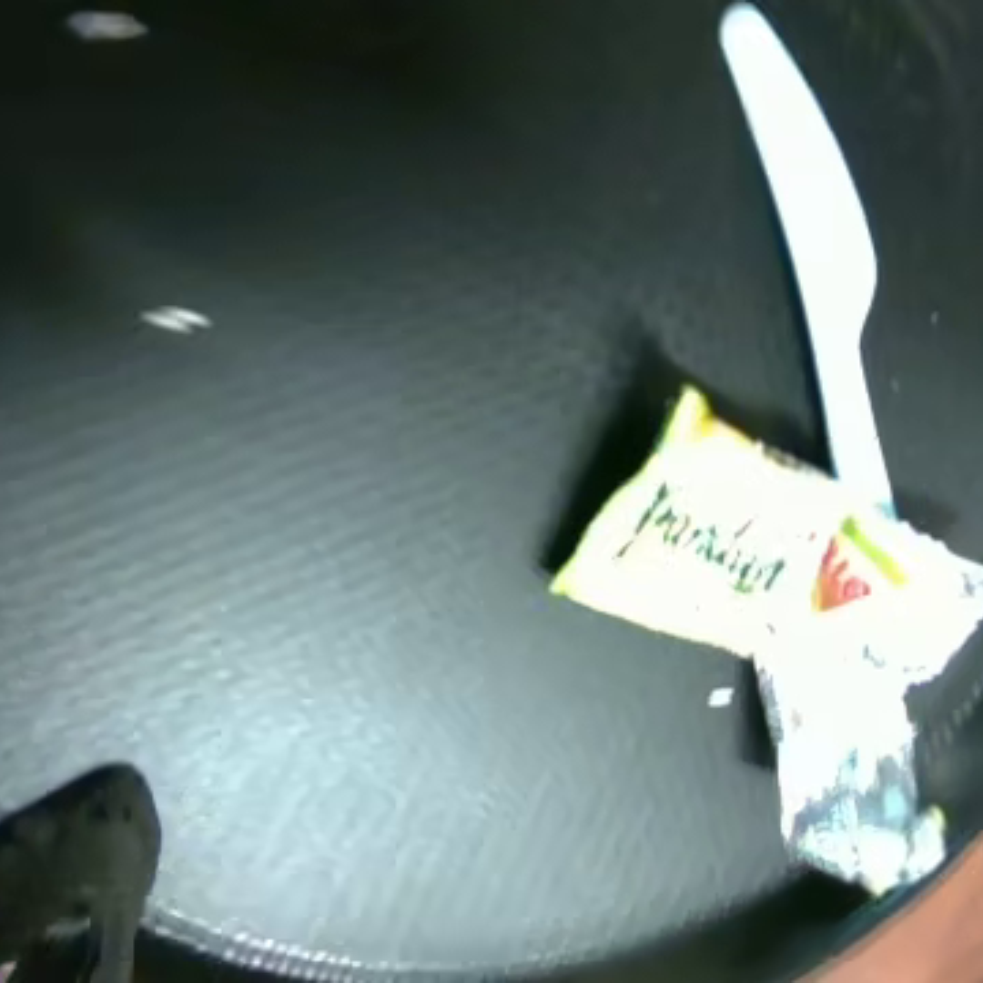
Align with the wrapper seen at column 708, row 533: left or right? right
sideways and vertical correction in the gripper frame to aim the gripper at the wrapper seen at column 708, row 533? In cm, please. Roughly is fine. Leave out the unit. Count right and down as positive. (3, 3)
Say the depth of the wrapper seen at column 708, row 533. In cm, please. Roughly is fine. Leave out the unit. 22
